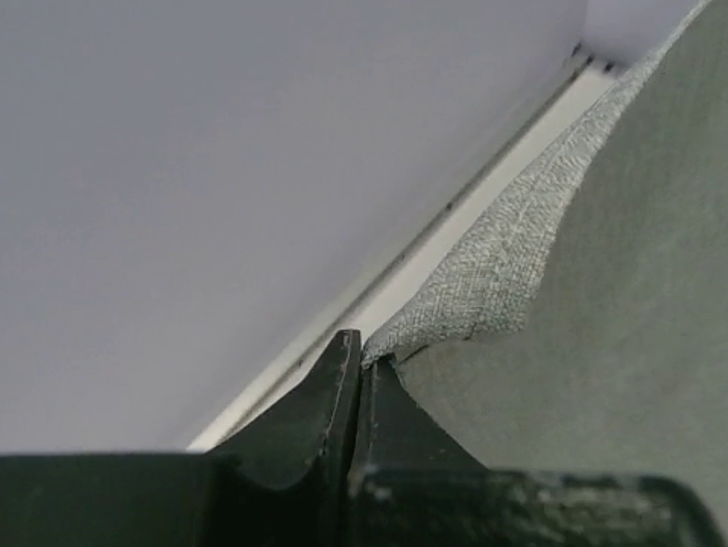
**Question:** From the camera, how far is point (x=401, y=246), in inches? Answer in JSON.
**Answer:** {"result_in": 27.8}

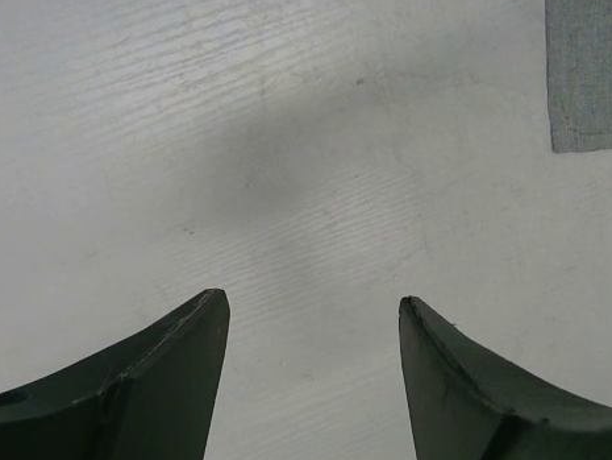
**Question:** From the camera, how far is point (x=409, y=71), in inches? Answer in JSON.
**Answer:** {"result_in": 10.0}

